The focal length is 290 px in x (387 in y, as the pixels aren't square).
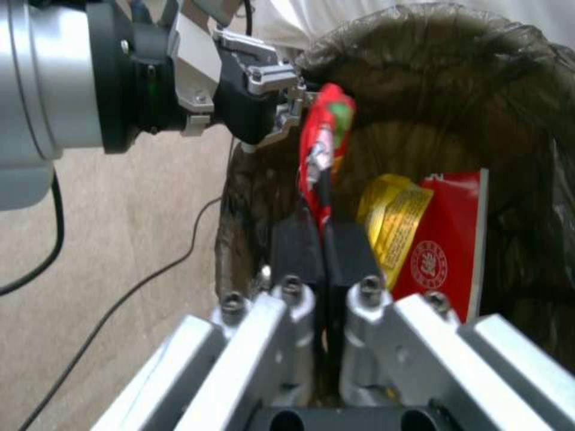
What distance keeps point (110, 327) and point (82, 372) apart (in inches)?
3.42

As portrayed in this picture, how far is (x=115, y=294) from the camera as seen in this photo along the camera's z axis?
0.76 metres

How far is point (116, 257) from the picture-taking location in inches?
32.99

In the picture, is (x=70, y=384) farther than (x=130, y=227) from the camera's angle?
No

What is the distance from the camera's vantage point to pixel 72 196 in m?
1.05

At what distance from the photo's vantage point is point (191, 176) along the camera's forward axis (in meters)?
0.98

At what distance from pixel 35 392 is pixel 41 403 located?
0.03m

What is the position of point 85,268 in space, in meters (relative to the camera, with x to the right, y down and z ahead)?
(-0.589, 0.122, 0.839)

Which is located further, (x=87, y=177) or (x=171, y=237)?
(x=87, y=177)

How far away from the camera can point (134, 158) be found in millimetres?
1103

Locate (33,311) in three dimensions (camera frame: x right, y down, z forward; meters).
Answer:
(-0.690, 0.201, 0.782)

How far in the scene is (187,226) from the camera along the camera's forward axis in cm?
85.1

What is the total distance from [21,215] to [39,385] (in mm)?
614

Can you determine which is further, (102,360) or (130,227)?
(130,227)

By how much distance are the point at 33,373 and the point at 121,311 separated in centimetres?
21.0

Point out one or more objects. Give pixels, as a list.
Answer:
- small red wrapper (320, 144)

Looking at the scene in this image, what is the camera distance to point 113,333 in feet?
2.30

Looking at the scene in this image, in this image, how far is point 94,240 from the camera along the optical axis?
2.944 feet
